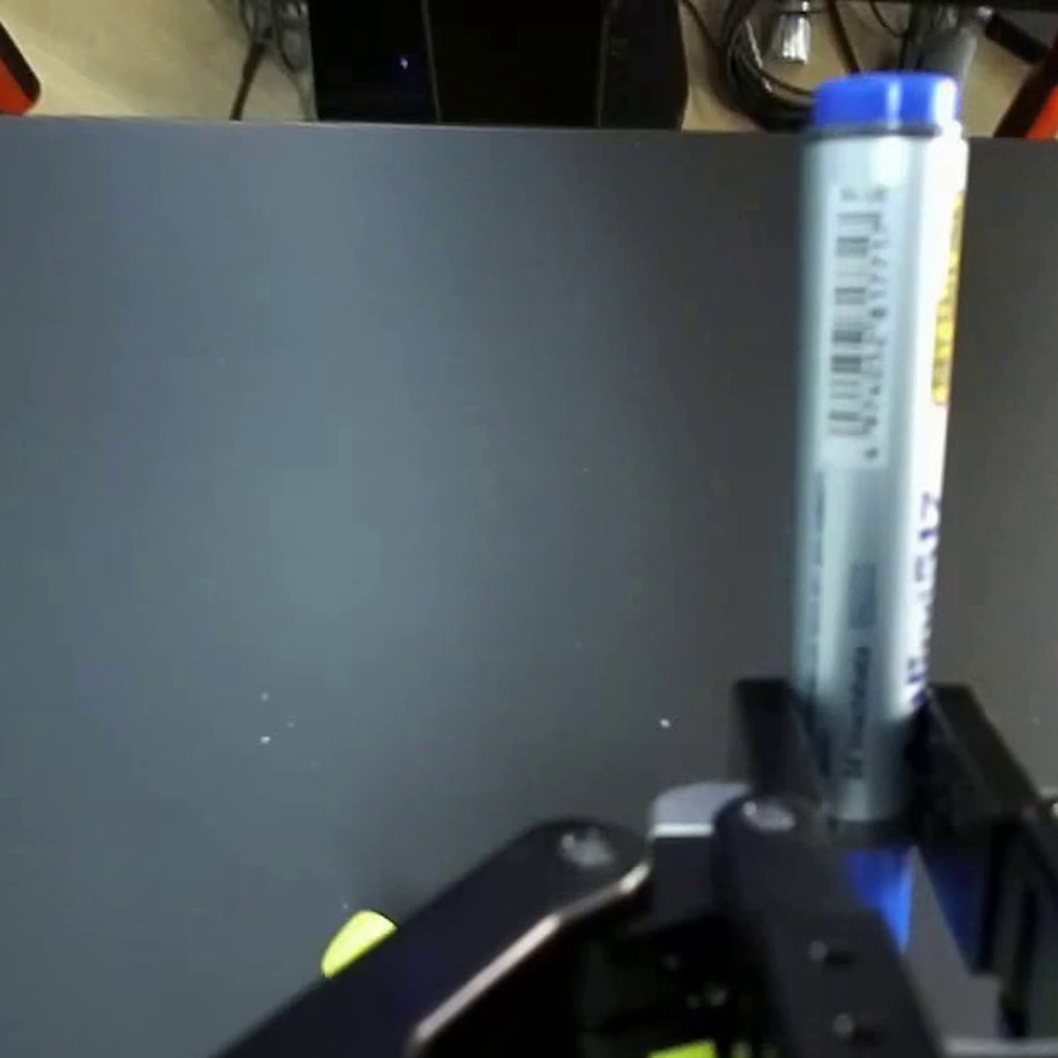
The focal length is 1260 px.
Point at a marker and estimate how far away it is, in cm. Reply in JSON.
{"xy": [883, 152], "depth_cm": 13.7}
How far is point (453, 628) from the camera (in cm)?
38.9
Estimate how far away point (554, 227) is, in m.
0.426
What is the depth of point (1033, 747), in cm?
39.4
